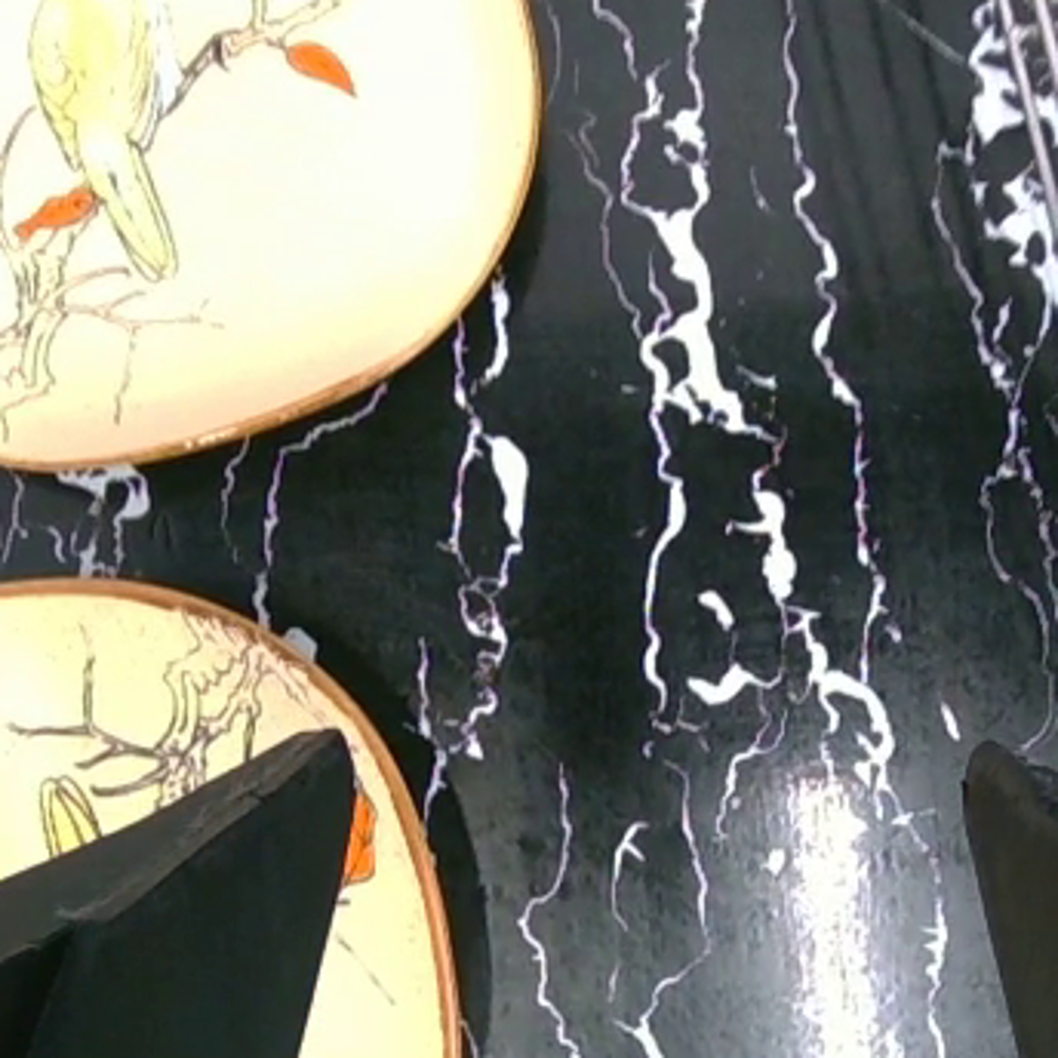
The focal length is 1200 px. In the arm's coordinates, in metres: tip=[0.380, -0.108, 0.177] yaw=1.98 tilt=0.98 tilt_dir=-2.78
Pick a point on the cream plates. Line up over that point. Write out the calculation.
Cream plates: pixel (152, 152)
Spot straight below the gripper: (618, 766)
Offset right in the picture ≈ -0.124 m
Offset up in the picture ≈ 0.156 m
Picture right, in the arm's axes = (cos(yaw), sin(yaw)) = (cos(1.98), sin(1.98)) = (-0.398, 0.917)
Picture up, in the arm's axes = (-sin(yaw), cos(yaw)) = (-0.917, -0.398)
Move = offset right · picture right + offset up · picture up = -0.124 · (-0.398, 0.917) + 0.156 · (-0.917, -0.398) = (-0.094, -0.176) m
New position = tip + move = (0.380, -0.108) + (-0.094, -0.176) = (0.286, -0.284) m
Distance to move = √((-0.094)² + (-0.176)²) = 0.200 m
Lined up before moving (within 0.02 m)? 0.200 ≥ 0.02, so no
